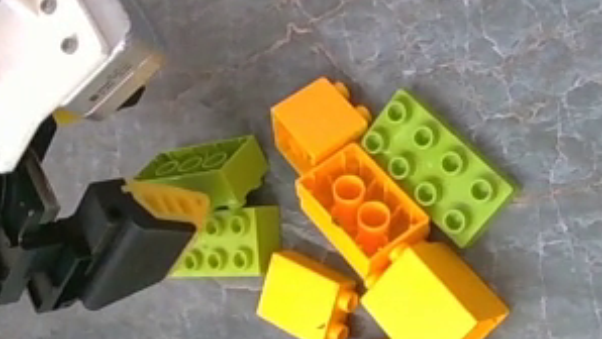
If this photo were rotated a quarter turn clockwise, would the smooth orange brick at (316, 122) end up above or below the lime green brick at (225, 168)?
A) below
B) above
Answer: A
If a robot that mixes up left and right were told to grab the one on the left in this view, which of the smooth orange brick at (316, 122) or the lime green brick at (225, 168) would it grab?
A) the lime green brick
B) the smooth orange brick
Answer: B
